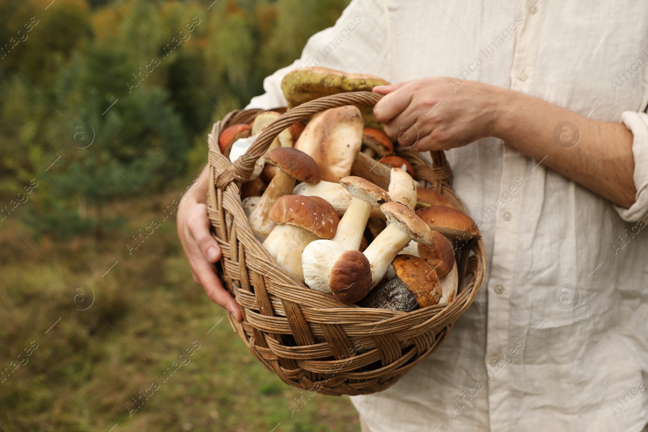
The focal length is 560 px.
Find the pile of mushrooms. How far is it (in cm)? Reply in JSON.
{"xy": [349, 212], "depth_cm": 63.2}
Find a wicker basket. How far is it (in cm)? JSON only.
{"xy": [314, 315], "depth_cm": 56.7}
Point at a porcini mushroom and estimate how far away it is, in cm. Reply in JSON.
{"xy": [282, 184], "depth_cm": 66.7}
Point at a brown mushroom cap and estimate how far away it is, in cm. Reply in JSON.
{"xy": [333, 140], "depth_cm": 67.7}
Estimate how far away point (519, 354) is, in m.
0.697
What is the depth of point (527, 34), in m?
0.670
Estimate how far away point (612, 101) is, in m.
0.656
